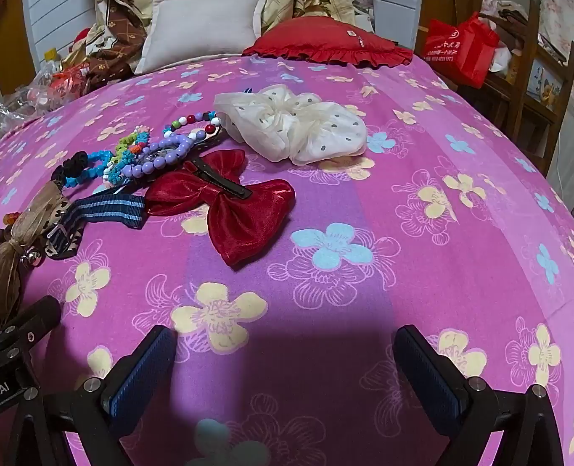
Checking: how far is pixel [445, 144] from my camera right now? Estimated at 23.8 centimeters.
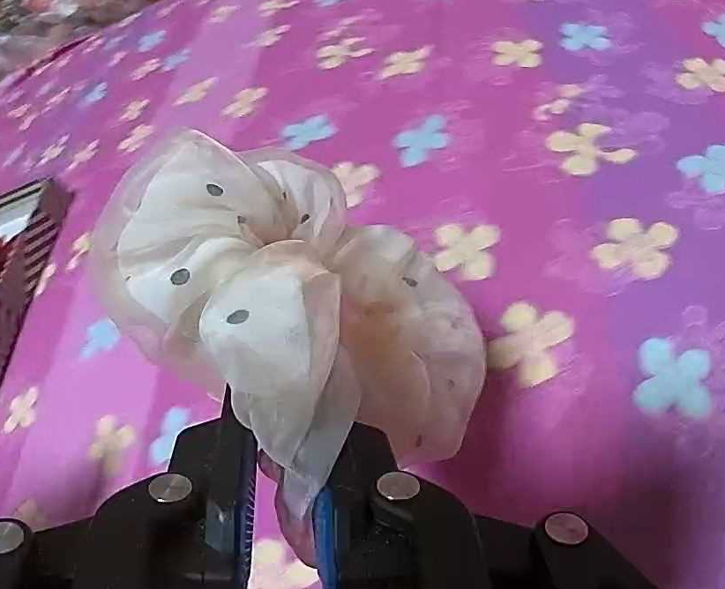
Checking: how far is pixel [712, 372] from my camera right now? Estimated at 20.1 centimeters.
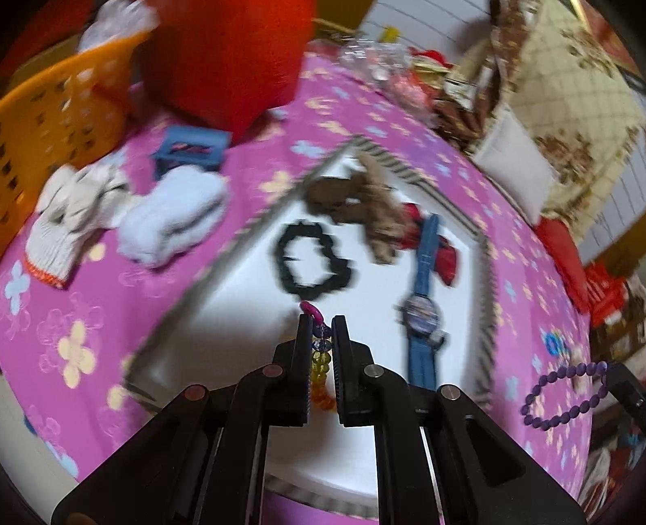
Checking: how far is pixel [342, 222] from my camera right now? Estimated at 22.8 centimeters.
